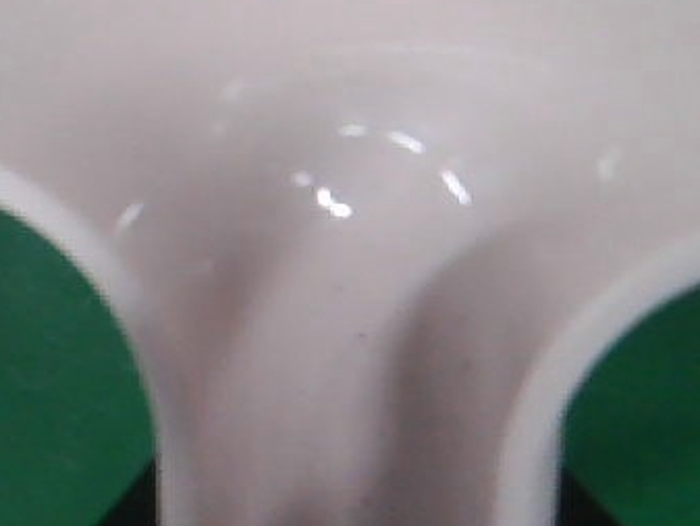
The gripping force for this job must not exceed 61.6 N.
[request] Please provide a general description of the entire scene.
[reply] A smooth, glossy, pale pinkish-white object fills most of the view, with a narrower section at the bottom that widens toward the top. Its curved, lighter edges border dark green areas on the lower left and lower right. Small dark corners are also visible near the bottom of the image, although their nature is unclear.
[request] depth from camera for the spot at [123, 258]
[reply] 129 mm
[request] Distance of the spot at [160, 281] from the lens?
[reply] 121 mm
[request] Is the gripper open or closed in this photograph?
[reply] Cannot be determined from this view
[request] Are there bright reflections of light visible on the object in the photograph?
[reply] Yes, several small bright reflections are visible on its surface.
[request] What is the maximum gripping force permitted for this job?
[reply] 61.6 N
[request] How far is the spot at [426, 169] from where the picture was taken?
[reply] 116 mm
